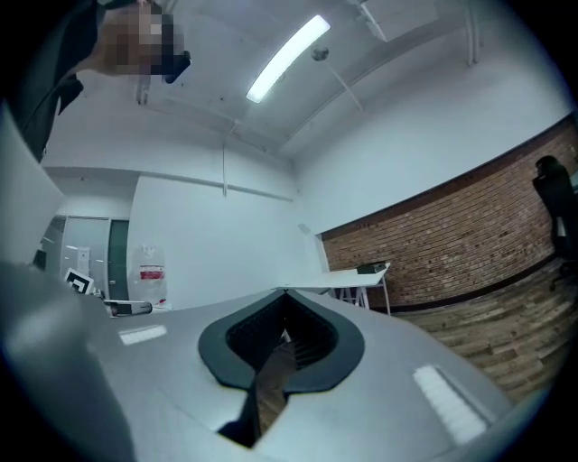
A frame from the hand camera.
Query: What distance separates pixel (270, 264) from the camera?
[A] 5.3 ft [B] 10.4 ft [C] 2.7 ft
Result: [A]
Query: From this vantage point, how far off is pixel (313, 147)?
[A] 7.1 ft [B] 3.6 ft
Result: [A]
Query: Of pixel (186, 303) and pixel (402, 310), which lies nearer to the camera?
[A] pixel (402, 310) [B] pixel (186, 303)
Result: [B]
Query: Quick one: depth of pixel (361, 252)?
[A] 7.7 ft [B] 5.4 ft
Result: [B]
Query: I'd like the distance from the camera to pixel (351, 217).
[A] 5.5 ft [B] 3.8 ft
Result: [A]
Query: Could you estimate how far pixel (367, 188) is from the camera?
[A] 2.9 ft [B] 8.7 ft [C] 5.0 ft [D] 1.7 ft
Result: [C]
